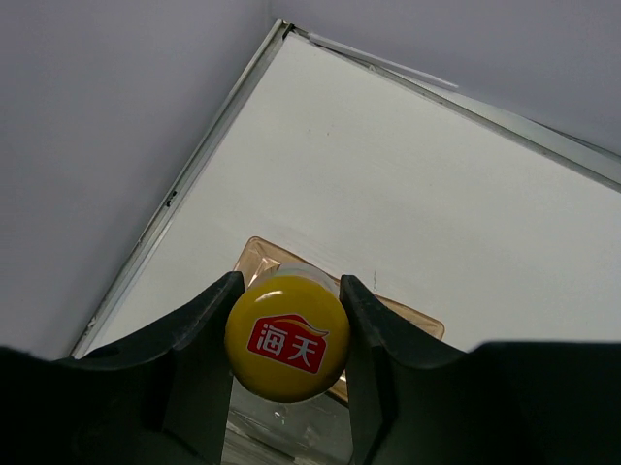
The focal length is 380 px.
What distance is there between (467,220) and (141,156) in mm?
310

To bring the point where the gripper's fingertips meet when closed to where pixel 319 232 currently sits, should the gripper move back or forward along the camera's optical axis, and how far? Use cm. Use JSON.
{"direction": "forward", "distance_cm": 21.2}

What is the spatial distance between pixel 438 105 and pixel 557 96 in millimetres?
111

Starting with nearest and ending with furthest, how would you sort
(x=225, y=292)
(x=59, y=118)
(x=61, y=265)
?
(x=225, y=292) → (x=59, y=118) → (x=61, y=265)

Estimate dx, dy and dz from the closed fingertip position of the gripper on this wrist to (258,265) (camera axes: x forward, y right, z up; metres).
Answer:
(0.136, -0.031, -0.003)

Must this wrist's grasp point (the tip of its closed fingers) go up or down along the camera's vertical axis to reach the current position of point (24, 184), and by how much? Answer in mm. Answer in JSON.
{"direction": "up", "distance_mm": 52}

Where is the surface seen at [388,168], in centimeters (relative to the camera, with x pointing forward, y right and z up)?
(37.6, 8.1, 7.0)

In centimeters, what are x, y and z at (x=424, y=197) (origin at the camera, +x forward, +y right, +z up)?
(37.0, 11.5, 4.1)

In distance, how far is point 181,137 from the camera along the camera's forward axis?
0.382 meters

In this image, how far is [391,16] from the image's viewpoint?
369mm

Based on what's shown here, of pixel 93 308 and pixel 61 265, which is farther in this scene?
pixel 93 308

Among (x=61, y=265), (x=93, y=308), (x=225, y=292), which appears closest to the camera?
(x=225, y=292)

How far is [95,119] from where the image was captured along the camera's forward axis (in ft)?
0.883

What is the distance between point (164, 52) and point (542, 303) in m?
0.396

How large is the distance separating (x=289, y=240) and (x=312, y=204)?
0.137 feet

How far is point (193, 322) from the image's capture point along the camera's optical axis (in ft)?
0.312

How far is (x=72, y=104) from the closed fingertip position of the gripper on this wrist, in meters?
0.204

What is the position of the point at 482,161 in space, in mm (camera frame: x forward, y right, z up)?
(378, 177, 78)

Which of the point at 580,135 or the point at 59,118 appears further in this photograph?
the point at 580,135

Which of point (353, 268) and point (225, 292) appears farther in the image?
point (353, 268)

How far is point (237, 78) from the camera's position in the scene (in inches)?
16.20

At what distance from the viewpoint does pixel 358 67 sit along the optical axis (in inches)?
15.84

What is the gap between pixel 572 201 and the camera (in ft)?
1.213

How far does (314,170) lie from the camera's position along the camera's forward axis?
1.230ft

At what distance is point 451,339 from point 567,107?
0.258m

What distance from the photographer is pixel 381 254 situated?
35.7cm

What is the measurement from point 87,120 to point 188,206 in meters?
0.122
